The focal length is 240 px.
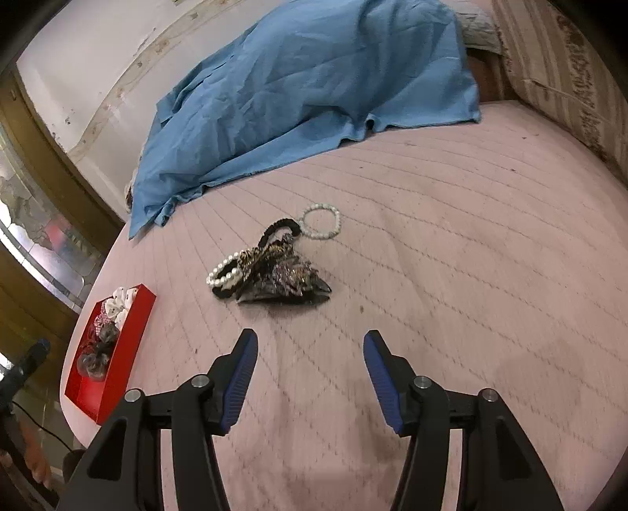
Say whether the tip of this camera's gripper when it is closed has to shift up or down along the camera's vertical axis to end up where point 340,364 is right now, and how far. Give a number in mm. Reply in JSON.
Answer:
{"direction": "down", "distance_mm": 33}

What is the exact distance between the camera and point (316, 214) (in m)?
0.29

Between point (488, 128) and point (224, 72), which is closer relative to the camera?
point (488, 128)

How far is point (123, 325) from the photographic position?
0.877 ft

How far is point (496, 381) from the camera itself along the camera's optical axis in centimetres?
10.9

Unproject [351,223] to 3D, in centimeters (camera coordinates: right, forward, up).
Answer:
(4.4, 25.7, 5.2)

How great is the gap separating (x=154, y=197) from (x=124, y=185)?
0.74m

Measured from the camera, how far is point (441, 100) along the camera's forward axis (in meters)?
0.32

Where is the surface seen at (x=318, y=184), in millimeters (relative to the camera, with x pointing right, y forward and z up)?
(12, 333, 125)

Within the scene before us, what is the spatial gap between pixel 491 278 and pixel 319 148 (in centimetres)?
37.0

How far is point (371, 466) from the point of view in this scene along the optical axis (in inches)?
4.40

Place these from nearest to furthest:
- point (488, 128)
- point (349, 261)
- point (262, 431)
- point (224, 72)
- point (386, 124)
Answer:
point (262, 431) < point (349, 261) < point (488, 128) < point (386, 124) < point (224, 72)

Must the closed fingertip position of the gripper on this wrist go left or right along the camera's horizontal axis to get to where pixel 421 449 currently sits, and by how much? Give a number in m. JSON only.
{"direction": "right", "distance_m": 0.029}

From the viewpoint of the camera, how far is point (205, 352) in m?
0.23

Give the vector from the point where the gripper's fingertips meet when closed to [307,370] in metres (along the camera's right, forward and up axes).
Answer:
(-0.003, 0.046, -0.040)

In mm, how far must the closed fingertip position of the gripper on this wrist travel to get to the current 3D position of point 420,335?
83

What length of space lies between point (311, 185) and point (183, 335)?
0.882 ft

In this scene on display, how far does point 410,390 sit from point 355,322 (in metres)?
0.11

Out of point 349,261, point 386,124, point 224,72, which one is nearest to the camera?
point 349,261

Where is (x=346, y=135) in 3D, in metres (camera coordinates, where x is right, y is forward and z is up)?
(0.065, 0.379, 0.242)

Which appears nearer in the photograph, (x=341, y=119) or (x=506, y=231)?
(x=506, y=231)

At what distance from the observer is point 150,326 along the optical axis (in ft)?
0.98

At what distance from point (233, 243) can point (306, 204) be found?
0.12 metres

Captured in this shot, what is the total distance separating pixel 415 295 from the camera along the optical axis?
0.578ft

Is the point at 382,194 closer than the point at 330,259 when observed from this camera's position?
No

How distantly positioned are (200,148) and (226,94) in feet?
0.47

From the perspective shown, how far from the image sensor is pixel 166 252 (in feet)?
1.40
